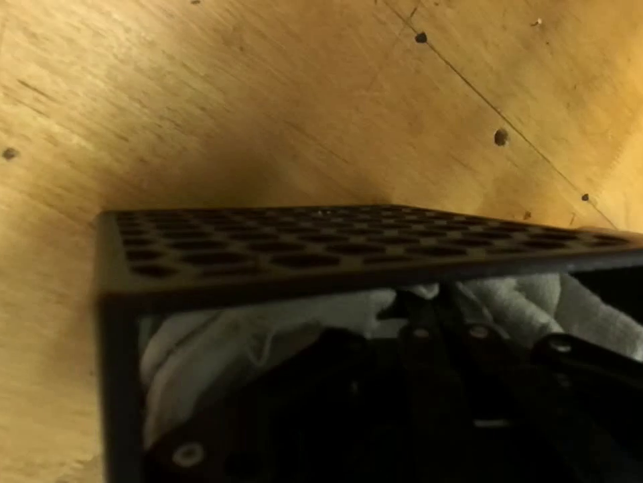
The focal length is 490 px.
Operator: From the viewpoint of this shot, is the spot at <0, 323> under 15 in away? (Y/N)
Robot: Y
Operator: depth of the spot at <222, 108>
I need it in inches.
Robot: 7.9 in, roughly.
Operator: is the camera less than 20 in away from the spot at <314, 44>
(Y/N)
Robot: Y
